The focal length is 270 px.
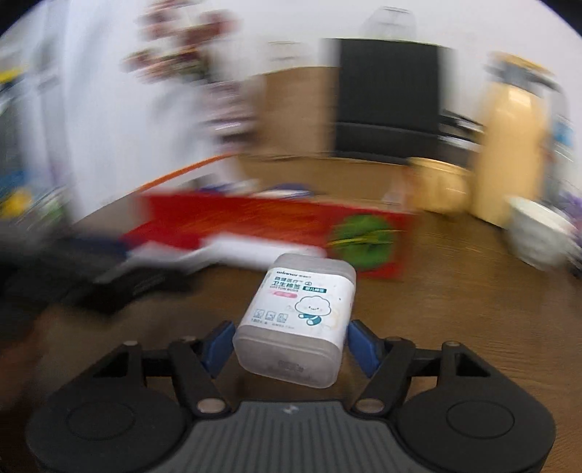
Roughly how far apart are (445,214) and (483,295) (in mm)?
200

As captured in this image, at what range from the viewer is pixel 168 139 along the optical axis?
82.1 cm

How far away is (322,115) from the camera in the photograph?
0.543 metres

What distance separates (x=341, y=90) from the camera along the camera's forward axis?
1.545 feet

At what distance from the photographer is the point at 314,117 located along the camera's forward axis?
1.810 ft

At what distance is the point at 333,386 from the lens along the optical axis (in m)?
0.153

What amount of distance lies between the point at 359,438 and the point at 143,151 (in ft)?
3.778

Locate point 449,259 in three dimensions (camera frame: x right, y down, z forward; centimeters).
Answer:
(18.2, -0.3, 27.6)

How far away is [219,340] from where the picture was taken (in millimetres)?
107

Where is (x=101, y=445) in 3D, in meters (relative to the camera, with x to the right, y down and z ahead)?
(-0.038, 0.036, 0.034)

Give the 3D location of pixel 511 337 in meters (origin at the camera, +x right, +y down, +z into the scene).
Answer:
(0.188, 0.064, 0.169)

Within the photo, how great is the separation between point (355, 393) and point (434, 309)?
11.0 cm

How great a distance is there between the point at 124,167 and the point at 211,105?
0.681 meters

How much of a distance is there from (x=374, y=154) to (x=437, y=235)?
263 mm

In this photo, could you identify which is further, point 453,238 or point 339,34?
point 339,34

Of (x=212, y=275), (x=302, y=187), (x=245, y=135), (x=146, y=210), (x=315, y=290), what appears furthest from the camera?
(x=245, y=135)

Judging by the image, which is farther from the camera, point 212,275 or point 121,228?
point 121,228

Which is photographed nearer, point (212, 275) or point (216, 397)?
point (216, 397)

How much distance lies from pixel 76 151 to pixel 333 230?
65.02 inches

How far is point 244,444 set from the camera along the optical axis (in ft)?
0.143

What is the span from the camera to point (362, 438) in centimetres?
4.5

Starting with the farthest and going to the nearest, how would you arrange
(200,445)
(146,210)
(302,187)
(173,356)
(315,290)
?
(302,187) > (146,210) > (315,290) > (173,356) > (200,445)

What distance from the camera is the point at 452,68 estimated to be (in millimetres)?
419
